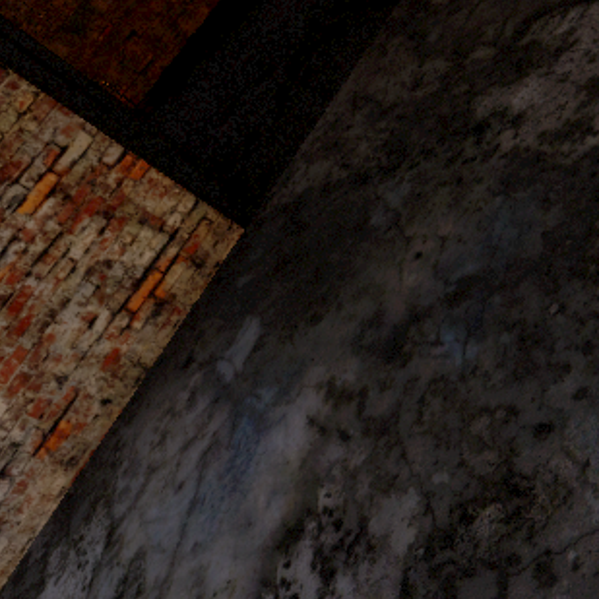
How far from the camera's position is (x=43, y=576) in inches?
165

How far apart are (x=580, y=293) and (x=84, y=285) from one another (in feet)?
10.8

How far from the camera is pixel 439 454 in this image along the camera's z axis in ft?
7.15

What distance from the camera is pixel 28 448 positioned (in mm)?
4464

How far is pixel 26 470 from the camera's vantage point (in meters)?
4.49

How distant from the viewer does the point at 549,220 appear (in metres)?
2.28

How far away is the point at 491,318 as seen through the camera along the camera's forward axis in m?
2.28

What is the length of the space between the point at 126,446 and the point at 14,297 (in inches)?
44.8

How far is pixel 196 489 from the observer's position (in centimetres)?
335

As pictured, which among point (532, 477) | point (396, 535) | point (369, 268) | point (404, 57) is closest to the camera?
point (532, 477)

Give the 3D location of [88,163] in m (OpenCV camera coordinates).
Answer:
(-1.30, -0.89, 4.23)

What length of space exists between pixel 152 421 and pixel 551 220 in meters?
2.83

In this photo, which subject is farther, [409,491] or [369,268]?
[369,268]

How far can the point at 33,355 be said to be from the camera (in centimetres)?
436

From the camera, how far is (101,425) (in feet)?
15.2

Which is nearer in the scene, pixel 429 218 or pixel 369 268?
pixel 429 218

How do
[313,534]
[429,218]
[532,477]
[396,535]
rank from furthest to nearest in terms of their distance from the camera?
1. [429,218]
2. [313,534]
3. [396,535]
4. [532,477]

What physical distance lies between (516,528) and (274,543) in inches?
44.9

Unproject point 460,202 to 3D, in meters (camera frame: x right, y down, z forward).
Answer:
(0.76, -0.46, 2.80)

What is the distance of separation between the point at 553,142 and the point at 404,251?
0.88 meters

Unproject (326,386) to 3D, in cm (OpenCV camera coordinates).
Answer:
(15, 38, 291)

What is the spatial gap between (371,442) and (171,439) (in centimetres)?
168

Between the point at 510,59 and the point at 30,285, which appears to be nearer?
the point at 510,59
